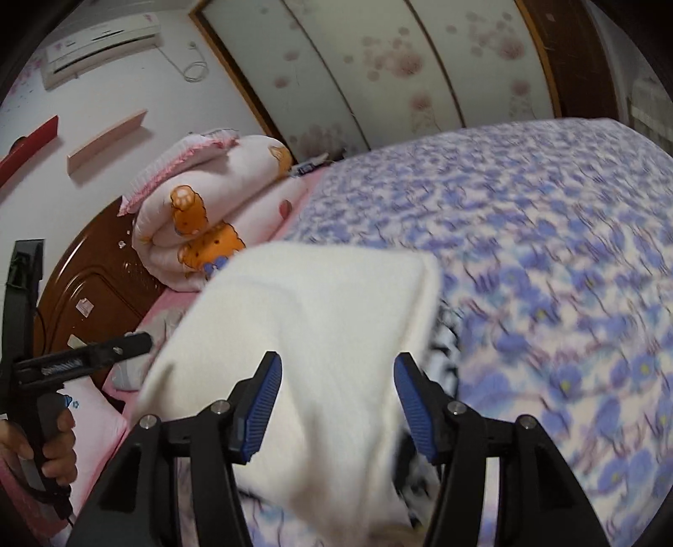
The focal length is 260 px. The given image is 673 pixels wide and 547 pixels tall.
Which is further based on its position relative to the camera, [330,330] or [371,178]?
[371,178]

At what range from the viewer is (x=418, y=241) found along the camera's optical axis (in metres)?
0.463

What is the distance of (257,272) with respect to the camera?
315mm

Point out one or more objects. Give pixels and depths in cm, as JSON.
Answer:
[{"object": "black-and-white patterned cloth", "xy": [446, 354], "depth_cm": 21.7}]

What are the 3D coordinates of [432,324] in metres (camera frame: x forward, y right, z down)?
(0.216, 0.084, 0.031)

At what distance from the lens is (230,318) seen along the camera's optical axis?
0.262m

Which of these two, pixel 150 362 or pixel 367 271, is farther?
pixel 150 362

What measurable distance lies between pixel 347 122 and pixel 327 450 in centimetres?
190.2

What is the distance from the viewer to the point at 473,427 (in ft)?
0.207

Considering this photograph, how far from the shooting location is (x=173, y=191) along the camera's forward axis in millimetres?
548

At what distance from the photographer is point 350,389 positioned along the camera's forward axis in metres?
0.192

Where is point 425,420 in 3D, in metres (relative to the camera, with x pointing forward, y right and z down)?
(0.076, 0.030, 0.044)

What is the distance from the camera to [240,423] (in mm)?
71

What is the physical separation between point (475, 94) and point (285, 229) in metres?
1.461

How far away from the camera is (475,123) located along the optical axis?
123.0 centimetres

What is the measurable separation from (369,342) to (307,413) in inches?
3.12

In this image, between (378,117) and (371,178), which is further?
(378,117)

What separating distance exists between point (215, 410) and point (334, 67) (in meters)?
1.904
